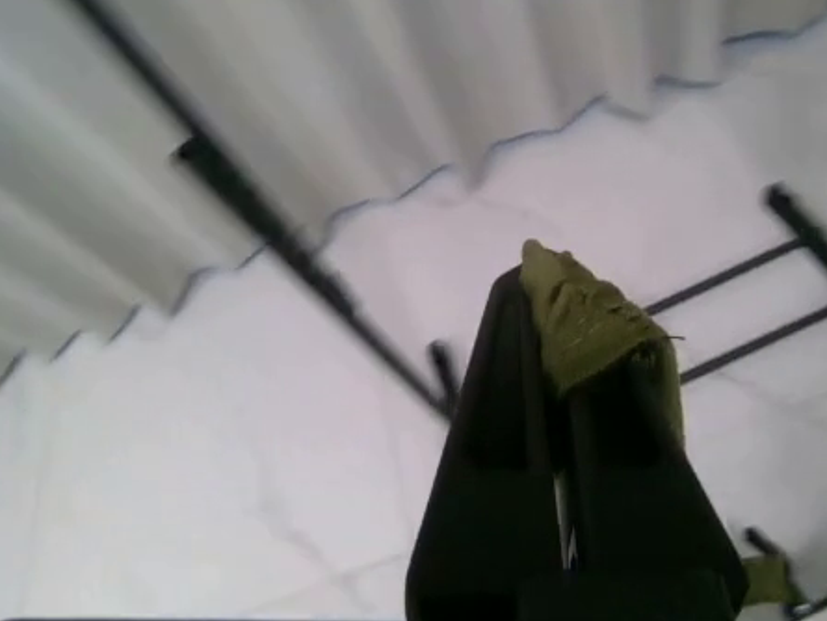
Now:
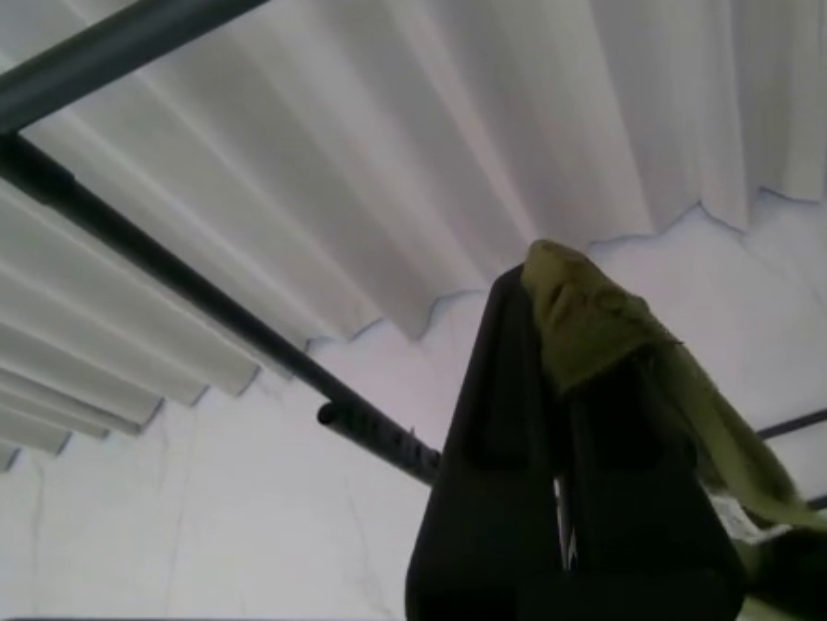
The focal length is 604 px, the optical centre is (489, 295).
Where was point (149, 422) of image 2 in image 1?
[4, 380]
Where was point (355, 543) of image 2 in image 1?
[255, 471]
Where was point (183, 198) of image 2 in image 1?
[20, 61]
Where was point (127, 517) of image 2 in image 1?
out of view
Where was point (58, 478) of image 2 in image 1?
out of view
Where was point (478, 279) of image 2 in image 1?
[383, 188]
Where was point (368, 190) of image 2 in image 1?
[248, 66]
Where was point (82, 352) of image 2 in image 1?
out of view
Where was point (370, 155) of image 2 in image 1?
[247, 18]
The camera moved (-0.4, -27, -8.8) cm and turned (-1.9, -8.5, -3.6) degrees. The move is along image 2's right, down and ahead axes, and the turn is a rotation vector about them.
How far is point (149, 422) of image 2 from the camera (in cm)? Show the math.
Same point in image 1: (4, 380)
Lens distortion: too large to triangulate
Depth by eye ≈ 174.1 cm
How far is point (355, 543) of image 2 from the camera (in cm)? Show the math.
Same point in image 1: (255, 471)
Lens distortion: small
Without the rotation = (255, 471) rotated by (1.9, 8.5, 3.6) degrees = (345, 431)
Parallax in y = 431 − 543 = -112 px
Pixels from centre = 431 − 295 = 136 px
Depth = (focal length × move down − pixels from centre × move ahead) / parallax = (604 × (-27) − 136 × (-8.8)) / (-112) = (-16308 − (-1196.8)) / (-112) = -15111.2 / (-112) = 134.9 cm
